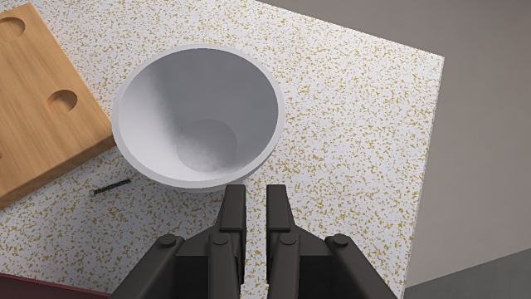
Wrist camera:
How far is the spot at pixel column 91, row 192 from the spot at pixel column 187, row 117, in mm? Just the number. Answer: 71
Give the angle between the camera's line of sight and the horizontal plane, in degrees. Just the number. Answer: 62
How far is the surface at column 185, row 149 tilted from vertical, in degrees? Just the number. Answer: 90
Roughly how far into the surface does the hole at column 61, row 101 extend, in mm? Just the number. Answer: 6
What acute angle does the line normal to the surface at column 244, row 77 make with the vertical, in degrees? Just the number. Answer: 69
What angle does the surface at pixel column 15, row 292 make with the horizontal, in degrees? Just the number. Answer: 0
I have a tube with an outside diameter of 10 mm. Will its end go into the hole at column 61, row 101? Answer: Yes
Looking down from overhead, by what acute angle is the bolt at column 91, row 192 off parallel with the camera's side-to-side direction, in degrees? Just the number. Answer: 23
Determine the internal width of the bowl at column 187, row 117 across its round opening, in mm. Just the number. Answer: 83
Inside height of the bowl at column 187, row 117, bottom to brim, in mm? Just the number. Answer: 41
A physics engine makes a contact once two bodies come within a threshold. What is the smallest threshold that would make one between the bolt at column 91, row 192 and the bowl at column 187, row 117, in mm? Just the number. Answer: 21
